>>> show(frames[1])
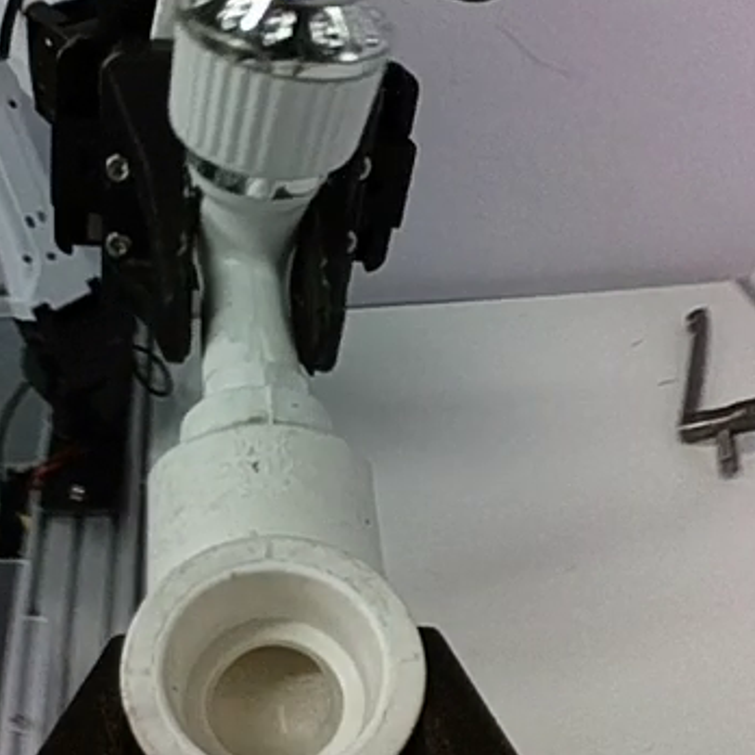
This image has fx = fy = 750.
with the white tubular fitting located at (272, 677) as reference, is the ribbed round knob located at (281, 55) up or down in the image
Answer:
Up.
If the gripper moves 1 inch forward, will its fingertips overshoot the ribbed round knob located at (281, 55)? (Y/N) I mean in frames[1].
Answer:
N.
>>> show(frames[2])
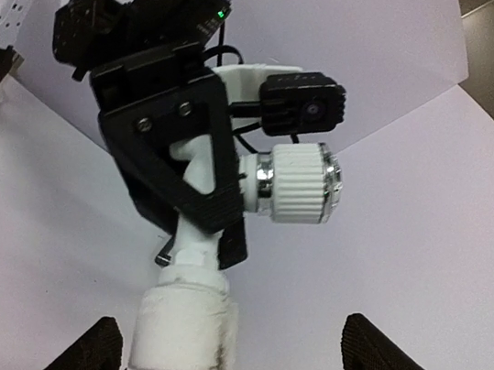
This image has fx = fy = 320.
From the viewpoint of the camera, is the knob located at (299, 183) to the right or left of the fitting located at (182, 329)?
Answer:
Right.
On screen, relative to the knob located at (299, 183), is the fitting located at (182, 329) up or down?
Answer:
Down.
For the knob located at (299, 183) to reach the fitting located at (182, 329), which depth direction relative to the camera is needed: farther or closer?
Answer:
Closer.
